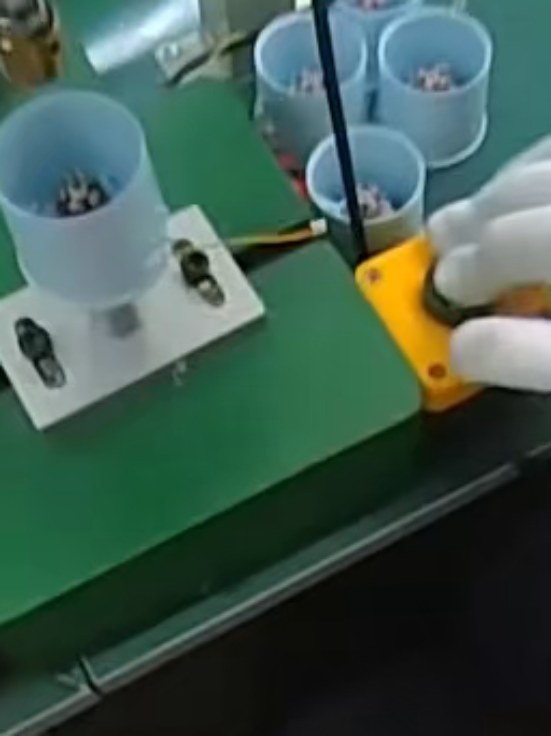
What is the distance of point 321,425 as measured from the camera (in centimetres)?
47.0

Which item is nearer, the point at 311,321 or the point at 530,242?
the point at 530,242

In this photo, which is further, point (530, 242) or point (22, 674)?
point (22, 674)

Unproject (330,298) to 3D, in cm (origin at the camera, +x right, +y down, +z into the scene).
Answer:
(2.2, -2.7, 48.8)

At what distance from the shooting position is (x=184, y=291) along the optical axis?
0.487 m

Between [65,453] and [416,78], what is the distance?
0.824ft

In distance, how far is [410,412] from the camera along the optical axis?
472 millimetres

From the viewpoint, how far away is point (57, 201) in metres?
0.415

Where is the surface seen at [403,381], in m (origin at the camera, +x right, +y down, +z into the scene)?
(0.050, 0.006, 0.476)

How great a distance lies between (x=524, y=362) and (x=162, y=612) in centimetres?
18.6

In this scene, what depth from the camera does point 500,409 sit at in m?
0.594

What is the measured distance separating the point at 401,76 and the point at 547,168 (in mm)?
151

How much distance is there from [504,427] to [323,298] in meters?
0.154

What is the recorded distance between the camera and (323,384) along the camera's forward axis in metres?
0.473

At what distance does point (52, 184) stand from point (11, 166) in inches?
0.60

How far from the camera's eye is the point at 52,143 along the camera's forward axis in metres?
0.413

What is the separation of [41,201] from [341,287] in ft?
0.436

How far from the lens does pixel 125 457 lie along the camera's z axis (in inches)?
18.76

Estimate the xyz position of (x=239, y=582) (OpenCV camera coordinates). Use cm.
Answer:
(-1.5, 9.1, 51.4)

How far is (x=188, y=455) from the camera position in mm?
477
